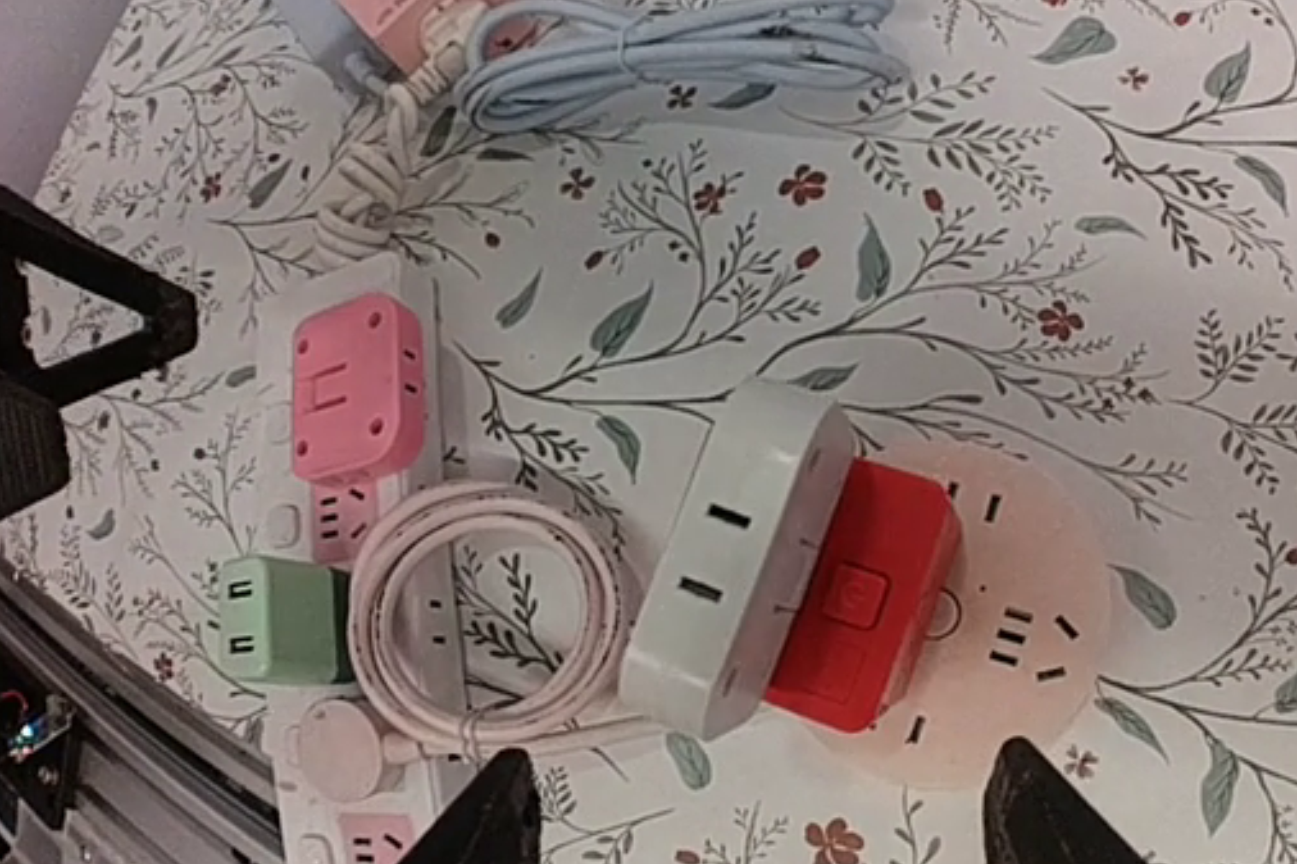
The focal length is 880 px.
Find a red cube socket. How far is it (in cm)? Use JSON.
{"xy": [890, 547], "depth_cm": 18.5}
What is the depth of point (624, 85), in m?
0.338
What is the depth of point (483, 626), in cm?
29.7
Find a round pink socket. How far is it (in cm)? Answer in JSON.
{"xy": [1021, 624], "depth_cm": 22.6}
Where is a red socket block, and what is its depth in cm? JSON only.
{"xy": [355, 367], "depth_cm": 28.8}
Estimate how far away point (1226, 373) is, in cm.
25.8
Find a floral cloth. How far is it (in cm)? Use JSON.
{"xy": [1226, 29], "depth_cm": 29.3}
